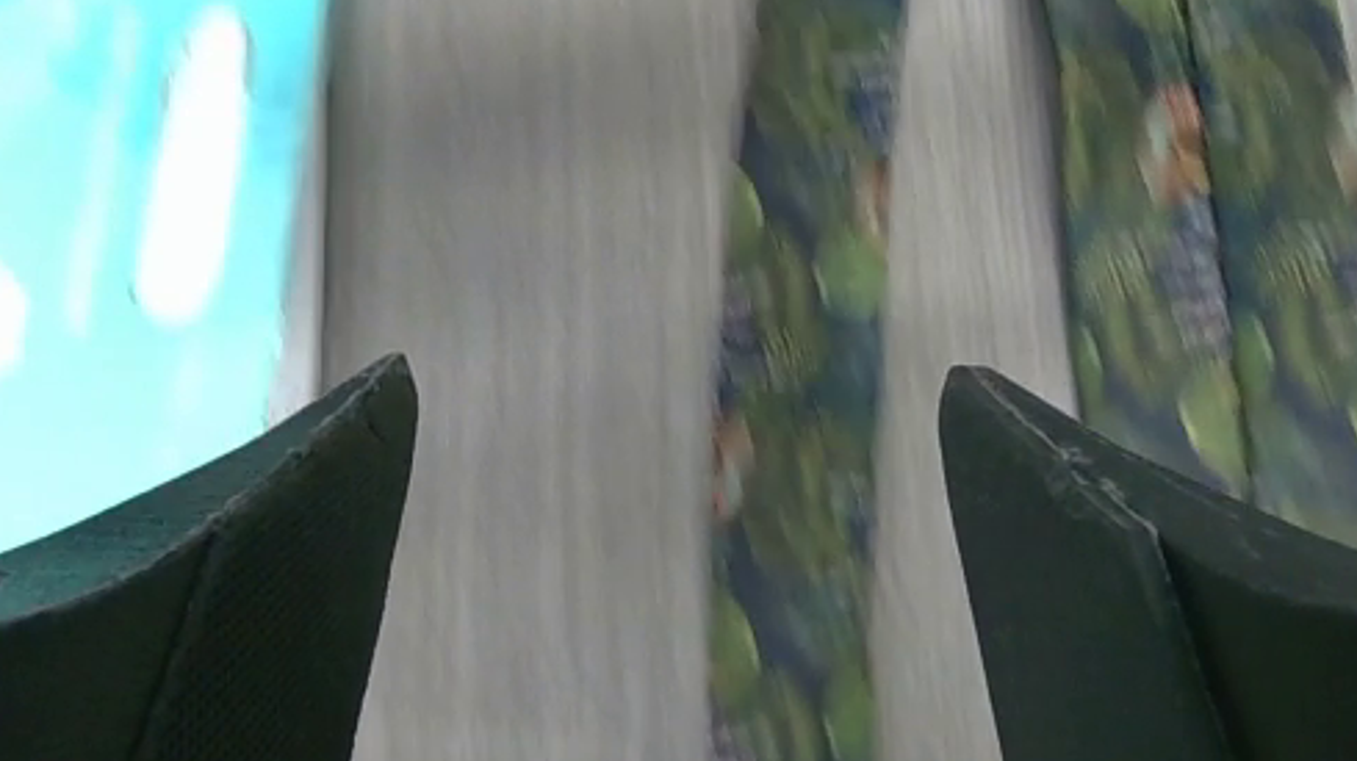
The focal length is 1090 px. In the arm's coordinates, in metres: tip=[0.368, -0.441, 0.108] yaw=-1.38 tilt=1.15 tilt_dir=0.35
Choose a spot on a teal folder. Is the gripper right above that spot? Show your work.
Teal folder: pixel (51, 139)
Where the gripper would land: (830, 437)
Gap right in the image ≈ -0.210 m
Gap up in the image ≈ 0.085 m
Image right, in the arm's axes = (cos(yaw), sin(yaw)) = (cos(-1.38), sin(-1.38)) = (0.190, -0.982)
Image up, in the arm's axes = (-sin(yaw), cos(yaw)) = (0.982, 0.190)
Move = gap right · image right + gap up · image up = -0.210 · (0.190, -0.982) + 0.085 · (0.982, 0.190) = (0.044, 0.222) m
New position = tip + move = (0.368, -0.441) + (0.044, 0.222) = (0.412, -0.219) m
Length of the move = √(0.044² + 0.222²) = 0.226 m
Lined up (within 0.02 m)? 0.226 ≥ 0.02, so no
